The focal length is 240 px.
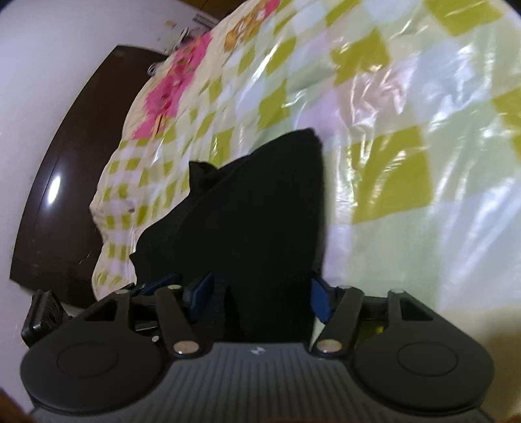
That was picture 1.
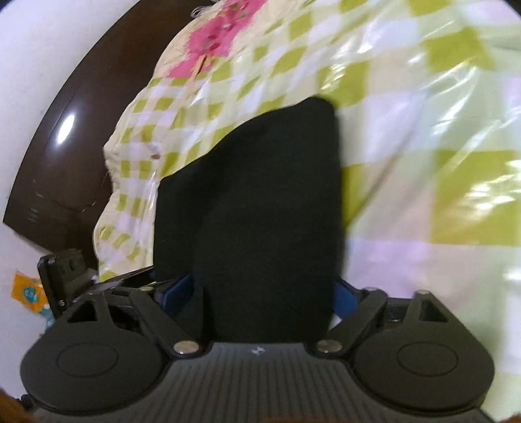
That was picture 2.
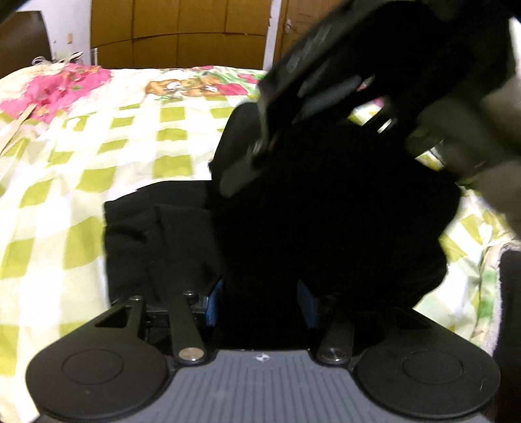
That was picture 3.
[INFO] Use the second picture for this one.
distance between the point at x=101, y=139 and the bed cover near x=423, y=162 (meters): 1.012
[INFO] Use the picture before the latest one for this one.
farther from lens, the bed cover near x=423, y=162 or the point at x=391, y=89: point at x=391, y=89
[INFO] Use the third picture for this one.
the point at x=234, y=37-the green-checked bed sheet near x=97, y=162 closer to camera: green-checked bed sheet near x=97, y=162
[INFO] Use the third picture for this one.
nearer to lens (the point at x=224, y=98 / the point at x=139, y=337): point at x=139, y=337
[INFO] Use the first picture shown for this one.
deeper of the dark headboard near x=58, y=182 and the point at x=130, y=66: point at x=130, y=66
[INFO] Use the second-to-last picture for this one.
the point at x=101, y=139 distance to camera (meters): 0.769
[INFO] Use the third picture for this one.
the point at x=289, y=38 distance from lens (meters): 2.256
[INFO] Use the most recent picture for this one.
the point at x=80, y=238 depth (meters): 0.198
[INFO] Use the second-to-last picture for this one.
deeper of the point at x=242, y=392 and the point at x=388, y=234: point at x=388, y=234
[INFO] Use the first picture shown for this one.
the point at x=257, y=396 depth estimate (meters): 0.041
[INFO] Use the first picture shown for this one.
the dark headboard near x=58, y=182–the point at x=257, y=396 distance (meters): 1.266
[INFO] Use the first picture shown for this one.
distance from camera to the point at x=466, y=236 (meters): 0.075
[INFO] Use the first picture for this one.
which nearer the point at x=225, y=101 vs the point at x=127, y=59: point at x=225, y=101
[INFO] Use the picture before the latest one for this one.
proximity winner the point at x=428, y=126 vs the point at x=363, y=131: point at x=428, y=126
